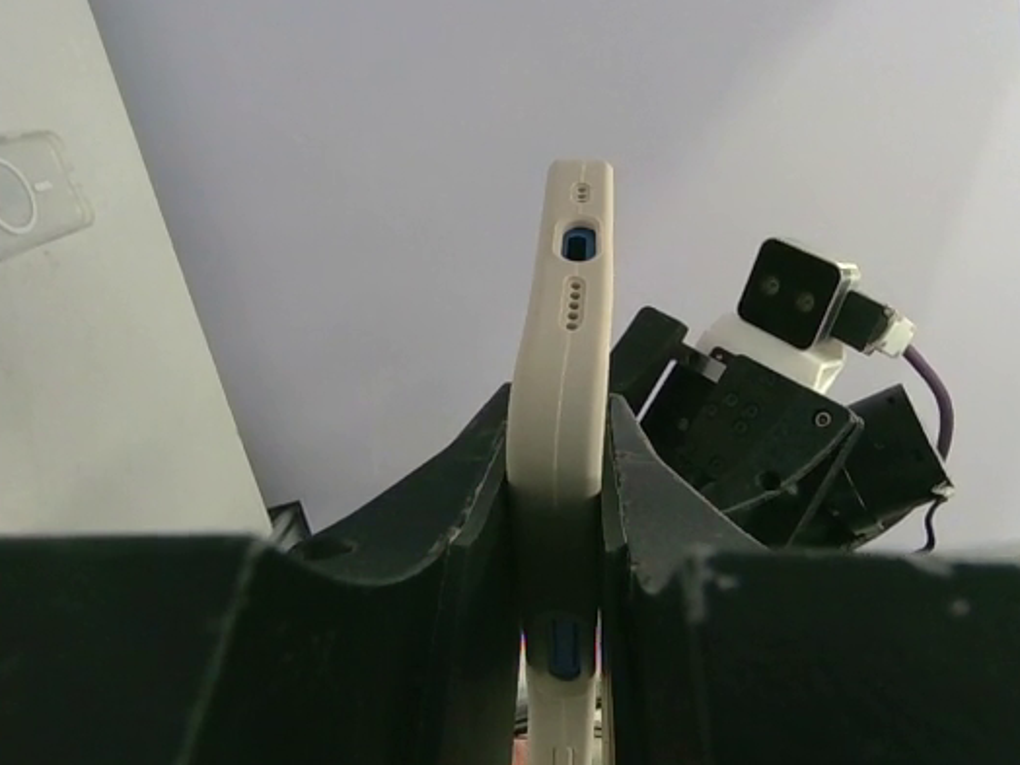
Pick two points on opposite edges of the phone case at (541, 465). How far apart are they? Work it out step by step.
Actual span ≈ 1.2 cm
Edges: (506, 464), (599, 468)
Span in pixels = √((599 - 506)² + (468 - 464)²) = 93 px
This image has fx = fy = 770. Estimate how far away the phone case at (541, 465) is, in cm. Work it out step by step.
Distance from the camera = focal length · actual span / span in pixels = 770 · 1.2 / 93 = 9.9 cm
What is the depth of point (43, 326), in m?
0.527
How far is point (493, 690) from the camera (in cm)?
9.2
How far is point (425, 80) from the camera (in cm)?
78.3
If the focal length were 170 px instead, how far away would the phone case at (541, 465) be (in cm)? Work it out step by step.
Distance from the camera = focal length · actual span / span in pixels = 170 · 1.2 / 93 = 2.2 cm
